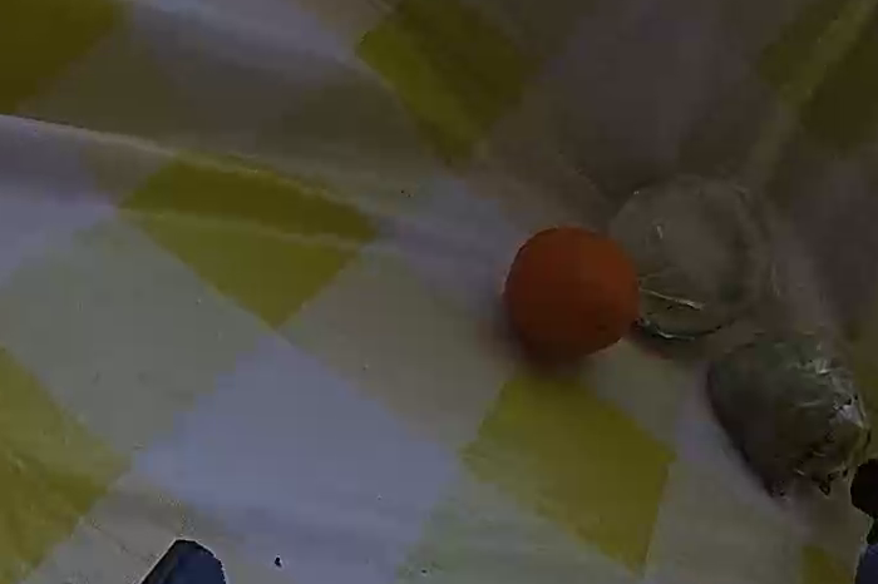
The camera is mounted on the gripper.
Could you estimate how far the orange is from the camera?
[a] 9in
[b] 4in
[a] 9in
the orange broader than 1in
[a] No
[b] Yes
[b] Yes
